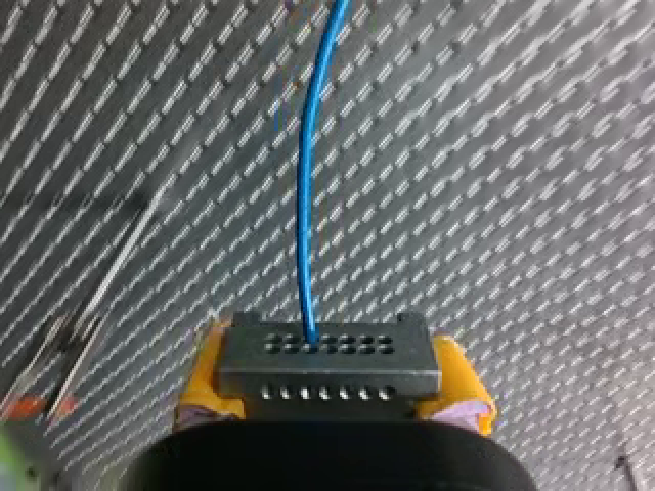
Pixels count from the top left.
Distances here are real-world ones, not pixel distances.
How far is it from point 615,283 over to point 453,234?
My estimate is 4.1in.

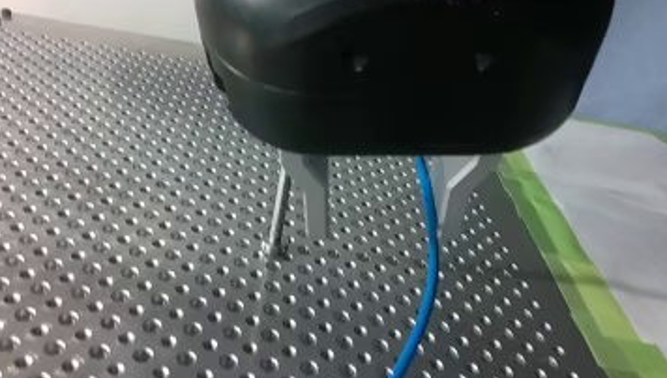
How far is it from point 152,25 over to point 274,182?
My estimate is 31.9in.

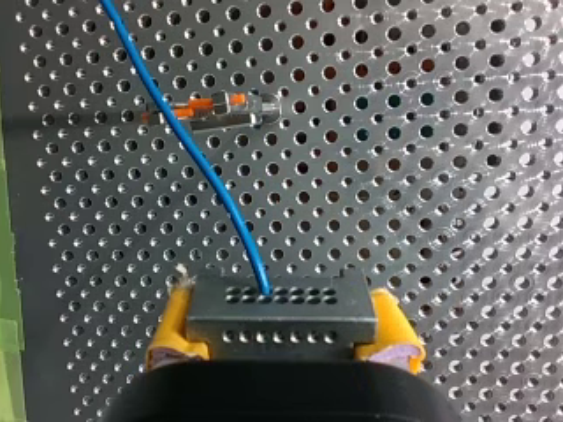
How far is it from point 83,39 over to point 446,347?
My estimate is 12.8in.

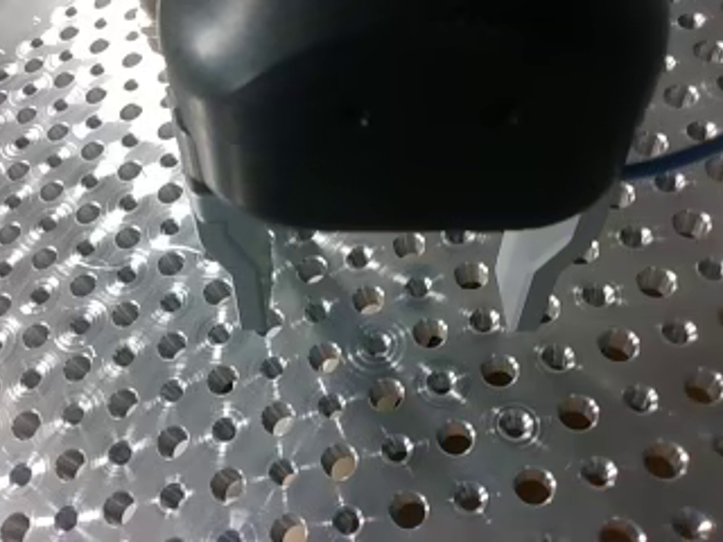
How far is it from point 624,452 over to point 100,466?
My estimate is 5.0in.

